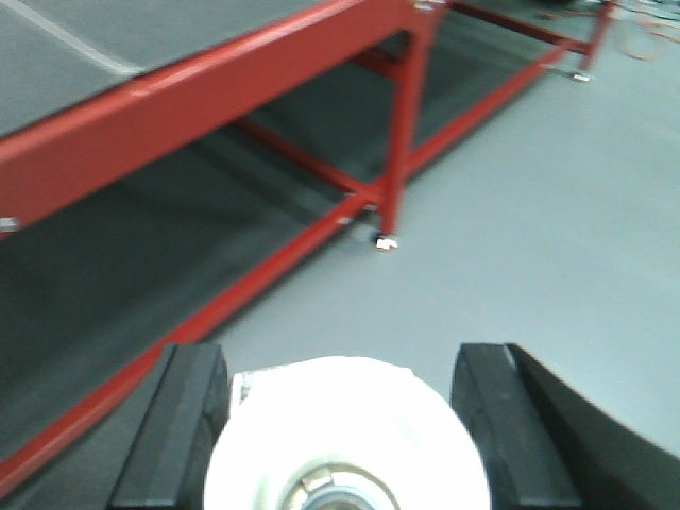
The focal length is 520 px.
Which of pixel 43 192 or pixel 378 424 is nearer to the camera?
pixel 378 424

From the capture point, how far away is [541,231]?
166.8cm

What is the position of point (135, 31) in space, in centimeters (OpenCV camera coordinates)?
(-30.6, -31.1, 79.6)

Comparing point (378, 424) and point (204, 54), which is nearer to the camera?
point (378, 424)

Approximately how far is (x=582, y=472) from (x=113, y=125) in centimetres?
66.4

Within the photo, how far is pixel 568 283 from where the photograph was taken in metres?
1.528

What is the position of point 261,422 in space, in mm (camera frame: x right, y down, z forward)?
(-16, 38, 110)

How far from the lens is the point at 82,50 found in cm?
75.5

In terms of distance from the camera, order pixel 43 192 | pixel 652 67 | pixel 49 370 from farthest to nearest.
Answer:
1. pixel 652 67
2. pixel 49 370
3. pixel 43 192

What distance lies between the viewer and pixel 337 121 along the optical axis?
206.1 centimetres

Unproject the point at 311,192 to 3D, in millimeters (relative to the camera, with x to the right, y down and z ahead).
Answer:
(-94, -154, 1792)

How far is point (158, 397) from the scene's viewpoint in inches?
4.30

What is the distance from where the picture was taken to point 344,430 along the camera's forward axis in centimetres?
11.3

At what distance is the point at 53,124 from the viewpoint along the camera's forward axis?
0.596m

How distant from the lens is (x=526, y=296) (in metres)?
1.480

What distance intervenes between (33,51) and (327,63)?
16.51 inches

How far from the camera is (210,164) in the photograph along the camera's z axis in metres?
1.746

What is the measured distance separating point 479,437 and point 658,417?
4.482ft

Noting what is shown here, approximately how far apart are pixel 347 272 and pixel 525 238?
1.898 ft

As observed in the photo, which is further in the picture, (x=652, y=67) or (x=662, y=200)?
(x=652, y=67)

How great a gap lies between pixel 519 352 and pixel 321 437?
5.4cm

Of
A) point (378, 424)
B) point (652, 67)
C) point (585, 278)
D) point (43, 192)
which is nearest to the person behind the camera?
point (378, 424)
